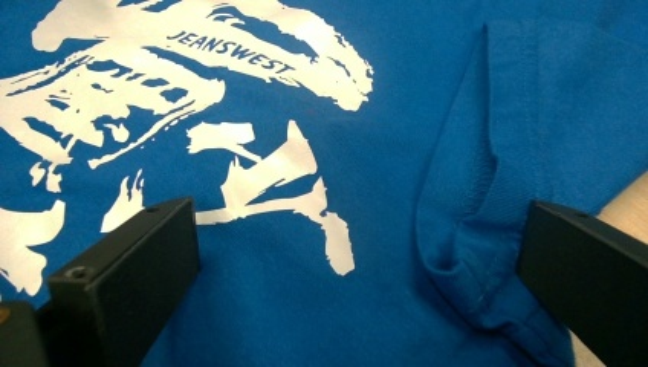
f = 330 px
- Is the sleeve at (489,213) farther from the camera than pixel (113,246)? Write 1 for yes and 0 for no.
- 1
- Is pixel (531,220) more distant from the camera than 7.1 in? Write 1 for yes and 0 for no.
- 0
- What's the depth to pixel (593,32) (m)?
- Estimated at 0.124 m.
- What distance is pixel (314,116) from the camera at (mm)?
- I'd say 100 mm.
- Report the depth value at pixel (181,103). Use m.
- That's 0.105 m.
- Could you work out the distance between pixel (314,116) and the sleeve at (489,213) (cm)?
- Looks like 5.6 cm.
